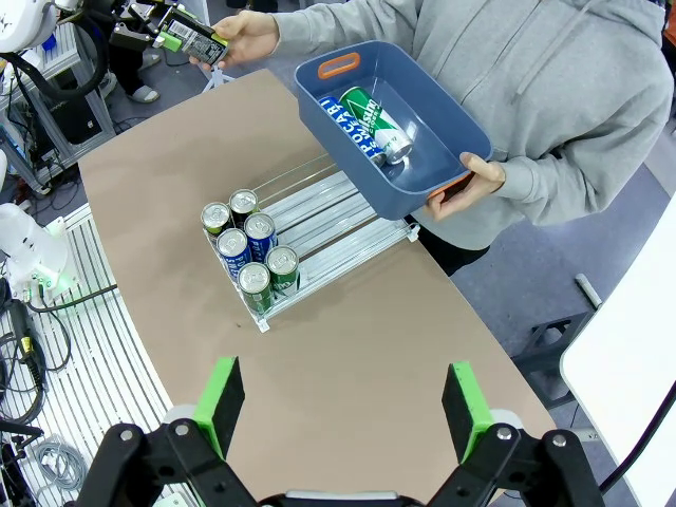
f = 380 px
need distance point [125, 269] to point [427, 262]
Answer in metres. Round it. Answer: Around 0.64 m.
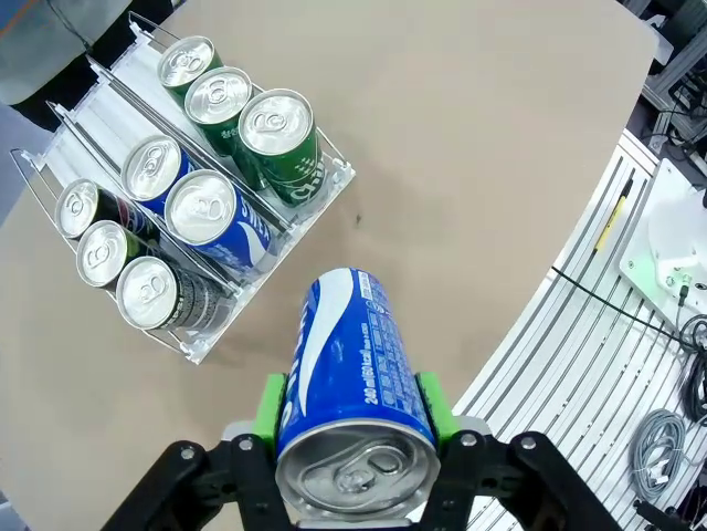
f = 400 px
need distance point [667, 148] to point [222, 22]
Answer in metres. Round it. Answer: Around 1.82 m.
